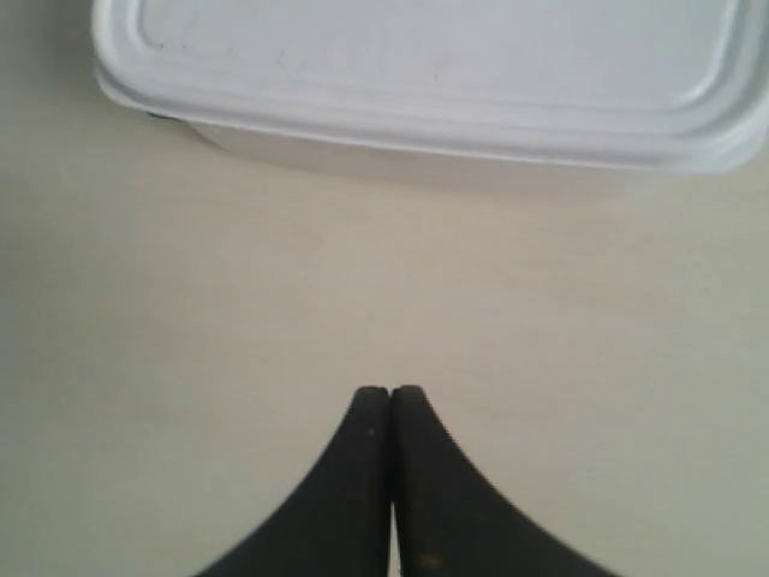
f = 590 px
Tool tip moves 3 cm along its heading. Still short of the container near (421, 59) afterwards?
A) No B) Yes
B
What is the lateral distance, with direction, from the gripper tips to the container near (421, 59)?
0.9 cm right
